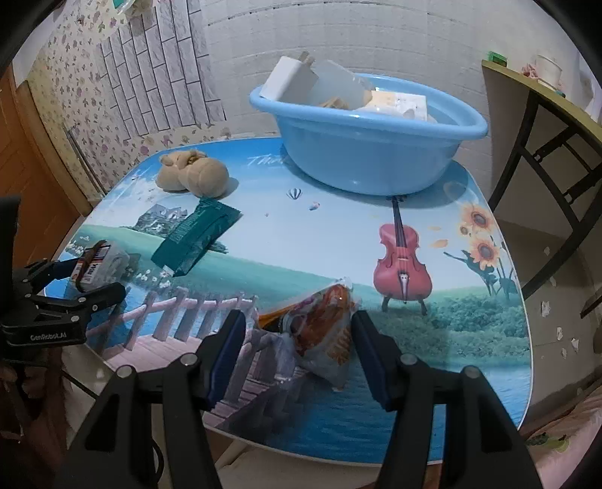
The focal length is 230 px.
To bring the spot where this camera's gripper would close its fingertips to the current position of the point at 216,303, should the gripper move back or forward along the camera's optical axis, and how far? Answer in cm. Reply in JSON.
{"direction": "forward", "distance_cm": 2.4}

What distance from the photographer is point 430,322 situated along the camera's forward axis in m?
0.130

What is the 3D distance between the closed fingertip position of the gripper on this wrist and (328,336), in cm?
2.7

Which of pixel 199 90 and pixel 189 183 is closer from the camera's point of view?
pixel 189 183

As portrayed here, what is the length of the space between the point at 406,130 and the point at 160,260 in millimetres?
216

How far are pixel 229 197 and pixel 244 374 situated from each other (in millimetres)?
175

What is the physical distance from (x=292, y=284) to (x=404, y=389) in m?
0.108

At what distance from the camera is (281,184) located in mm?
237

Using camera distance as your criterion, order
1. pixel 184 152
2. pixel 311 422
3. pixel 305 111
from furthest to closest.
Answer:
1. pixel 184 152
2. pixel 305 111
3. pixel 311 422

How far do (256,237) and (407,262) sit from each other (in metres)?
0.123

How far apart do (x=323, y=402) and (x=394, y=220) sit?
0.156 metres

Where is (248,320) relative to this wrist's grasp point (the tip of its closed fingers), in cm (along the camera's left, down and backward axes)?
(3.4, 0.7, -1.5)

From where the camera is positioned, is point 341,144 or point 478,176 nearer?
point 341,144

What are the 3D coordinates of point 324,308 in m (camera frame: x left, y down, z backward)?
(-0.013, 0.027, -0.111)

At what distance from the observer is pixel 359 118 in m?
0.118

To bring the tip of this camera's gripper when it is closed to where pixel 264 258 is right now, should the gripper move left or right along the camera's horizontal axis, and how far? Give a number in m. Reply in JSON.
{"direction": "left", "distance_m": 0.027}

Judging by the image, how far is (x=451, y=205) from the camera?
0.653 ft

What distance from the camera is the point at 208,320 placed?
145 millimetres

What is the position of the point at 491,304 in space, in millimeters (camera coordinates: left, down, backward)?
(-149, 39, -128)

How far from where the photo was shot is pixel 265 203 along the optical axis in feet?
0.715

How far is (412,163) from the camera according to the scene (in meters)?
0.156

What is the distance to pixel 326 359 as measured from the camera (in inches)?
4.10

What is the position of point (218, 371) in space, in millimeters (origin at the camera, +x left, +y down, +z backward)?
(29, 42, -72)

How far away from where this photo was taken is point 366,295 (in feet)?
0.488

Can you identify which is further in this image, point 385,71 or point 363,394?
point 385,71

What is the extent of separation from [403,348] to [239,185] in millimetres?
223

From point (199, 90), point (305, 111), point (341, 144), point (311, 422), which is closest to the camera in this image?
point (311, 422)
